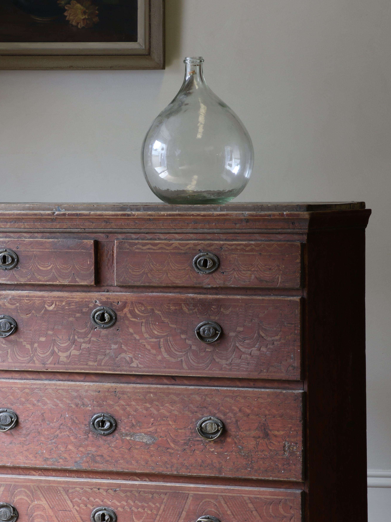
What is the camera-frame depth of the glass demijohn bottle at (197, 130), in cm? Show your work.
Opposite edges: (199, 57), (199, 204)
True size across the view: about 39.7 cm
Apparent size = 204 - 57 = 147 px
Focal length: about 1500 px
Depth = focal length * true size / apparent size = 1500 * 39.7 / 147 = 405.1 cm
